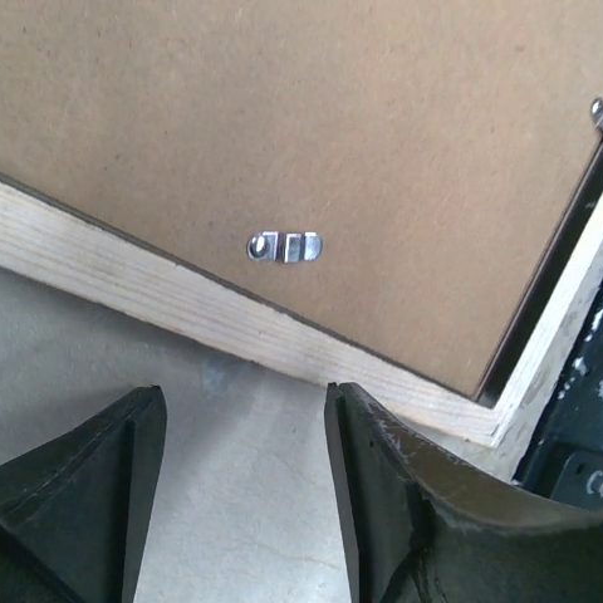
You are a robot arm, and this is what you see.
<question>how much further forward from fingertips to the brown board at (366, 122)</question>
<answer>59 millimeters</answer>
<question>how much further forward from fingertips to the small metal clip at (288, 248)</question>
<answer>30 millimeters</answer>
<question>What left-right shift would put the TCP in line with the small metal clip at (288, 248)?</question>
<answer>Right by 11 millimeters</answer>
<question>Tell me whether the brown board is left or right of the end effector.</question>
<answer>Right</answer>
